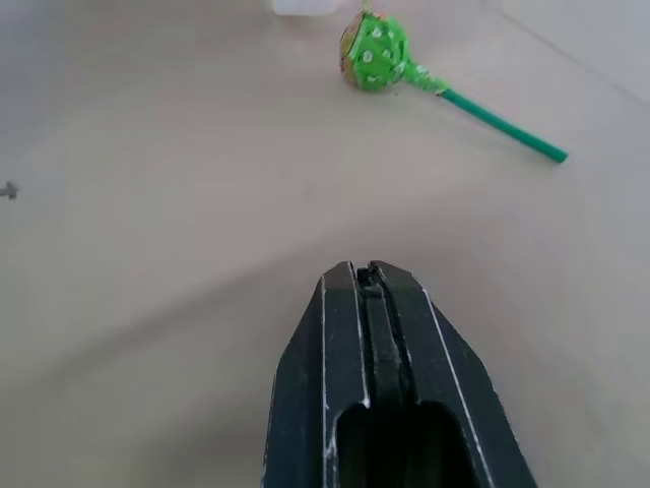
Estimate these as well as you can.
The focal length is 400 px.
<question>How far is the green lollipop at (375,53) away from point (160,332), in centimetres? Leave out the unit.</question>
<answer>11.1</answer>
<question>How far does the camera sit from the green lollipop at (375,53), in centimetres? Leave out the unit.</question>
<answer>13.6</answer>
<question>What is the distance between the camera and point (464,139), in centimetres? Leave out the unit.</question>
<answer>13.1</answer>
<question>Point (374,343) and point (214,278): which of them is farther from the lens?</question>
<answer>point (214,278)</answer>
